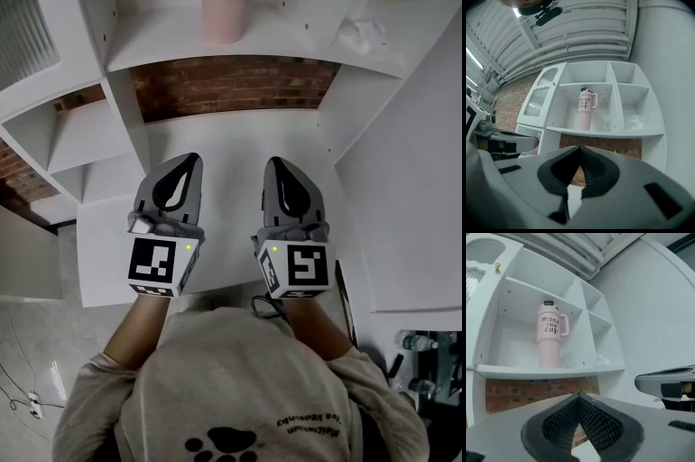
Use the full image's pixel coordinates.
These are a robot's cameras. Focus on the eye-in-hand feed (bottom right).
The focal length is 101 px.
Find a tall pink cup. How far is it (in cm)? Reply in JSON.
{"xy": [548, 336], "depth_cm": 33.0}
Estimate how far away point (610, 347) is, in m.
0.663
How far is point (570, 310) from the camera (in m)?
0.501
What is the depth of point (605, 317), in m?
0.734
